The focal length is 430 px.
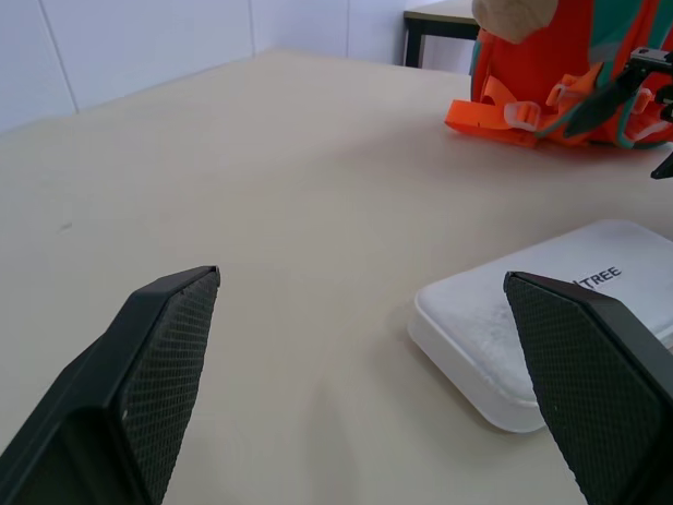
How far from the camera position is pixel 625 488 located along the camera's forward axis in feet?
0.203

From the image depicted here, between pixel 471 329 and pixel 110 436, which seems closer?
pixel 110 436

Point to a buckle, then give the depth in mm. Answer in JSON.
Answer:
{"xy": [525, 116], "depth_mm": 419}

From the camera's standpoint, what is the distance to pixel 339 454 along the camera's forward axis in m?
0.172

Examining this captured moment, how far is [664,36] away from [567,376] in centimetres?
39.8

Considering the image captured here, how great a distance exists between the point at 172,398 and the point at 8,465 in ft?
0.080

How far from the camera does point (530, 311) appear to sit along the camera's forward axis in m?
0.092

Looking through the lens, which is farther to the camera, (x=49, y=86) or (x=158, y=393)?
(x=49, y=86)

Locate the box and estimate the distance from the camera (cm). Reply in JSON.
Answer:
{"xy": [476, 319], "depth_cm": 19.5}

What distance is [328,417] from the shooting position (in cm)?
18.5

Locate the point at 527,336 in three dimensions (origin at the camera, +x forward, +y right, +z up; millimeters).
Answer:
(94, 42, -18)

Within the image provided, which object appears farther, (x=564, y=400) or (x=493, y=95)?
(x=493, y=95)

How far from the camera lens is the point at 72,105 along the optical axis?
53.3 centimetres

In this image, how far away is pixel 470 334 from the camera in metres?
0.188

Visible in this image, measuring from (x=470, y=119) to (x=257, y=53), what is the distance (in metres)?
0.478

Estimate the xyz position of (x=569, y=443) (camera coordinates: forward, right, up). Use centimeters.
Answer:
(7.5, 4.1, -3.4)

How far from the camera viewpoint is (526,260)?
23.7 cm

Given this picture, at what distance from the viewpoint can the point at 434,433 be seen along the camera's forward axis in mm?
179

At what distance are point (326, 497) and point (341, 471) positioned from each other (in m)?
0.012
